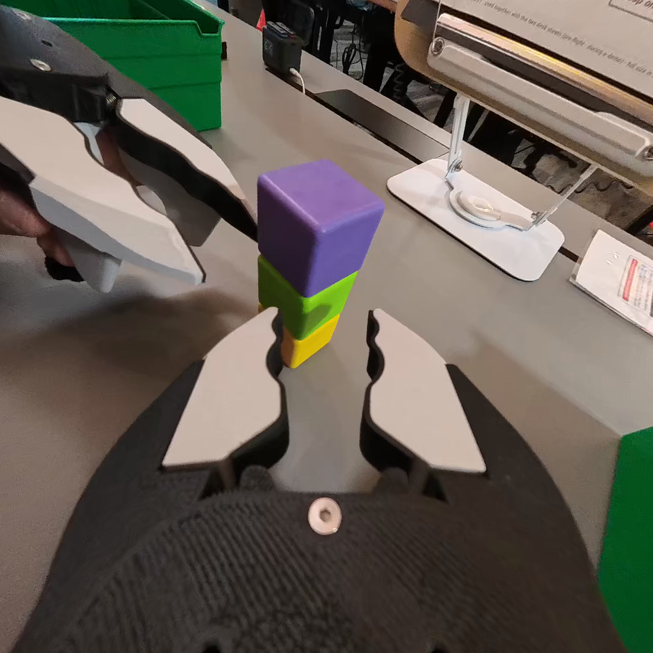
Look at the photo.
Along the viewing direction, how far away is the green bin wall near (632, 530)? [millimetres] 167 millimetres
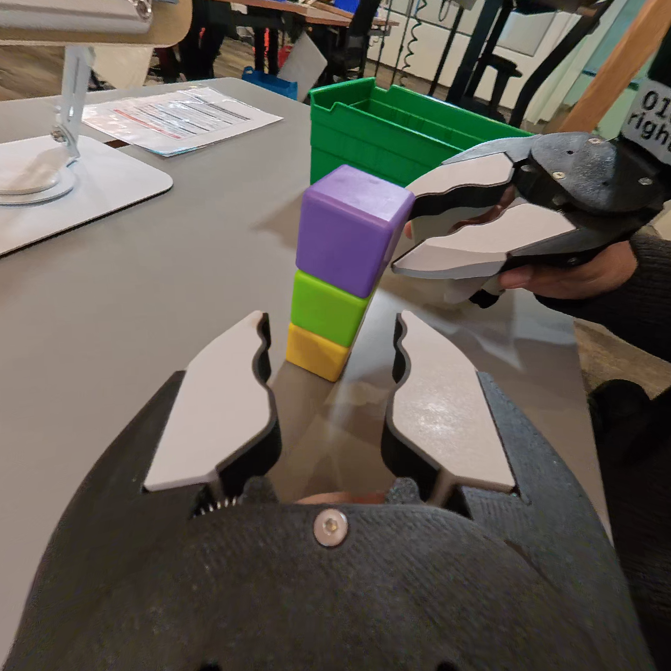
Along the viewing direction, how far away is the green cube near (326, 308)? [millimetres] 152 millimetres
